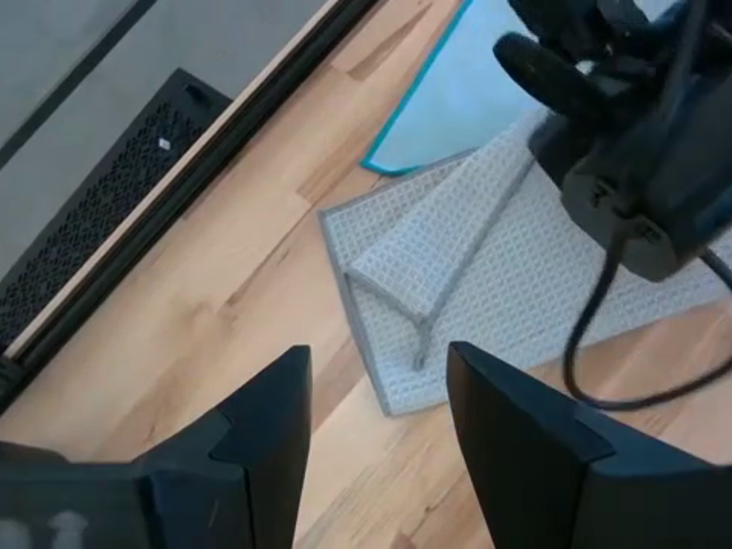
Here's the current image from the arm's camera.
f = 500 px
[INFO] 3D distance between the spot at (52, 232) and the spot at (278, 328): 62.2cm
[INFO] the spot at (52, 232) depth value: 80.1cm
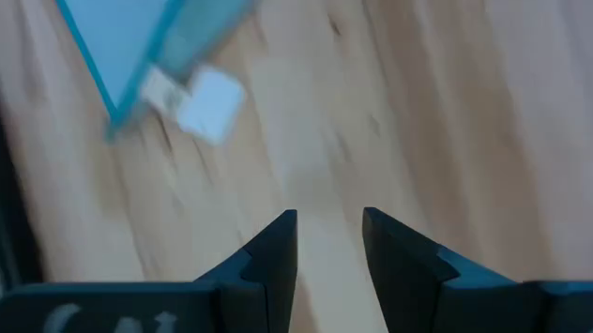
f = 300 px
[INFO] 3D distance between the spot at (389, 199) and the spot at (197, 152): 15.2cm
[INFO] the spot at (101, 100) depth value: 25.4cm
